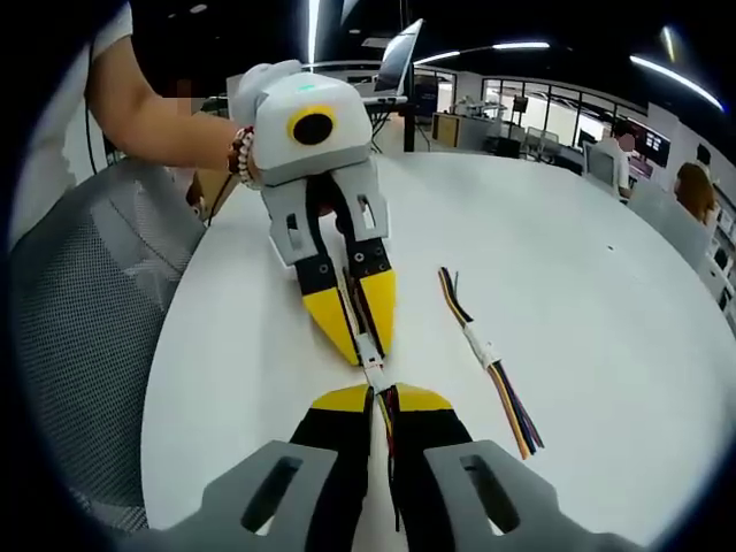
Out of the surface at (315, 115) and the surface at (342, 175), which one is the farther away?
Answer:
Looks like the surface at (342, 175).
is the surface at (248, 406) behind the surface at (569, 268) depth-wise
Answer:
No
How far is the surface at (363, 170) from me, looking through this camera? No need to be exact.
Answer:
The camera is 150 millimeters from the surface at (363, 170).
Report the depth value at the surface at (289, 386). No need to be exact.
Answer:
I'd say 133 millimeters.
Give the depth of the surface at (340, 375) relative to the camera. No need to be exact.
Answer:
141 millimeters or so.
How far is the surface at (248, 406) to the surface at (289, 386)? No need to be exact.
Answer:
About 30 millimeters apart.
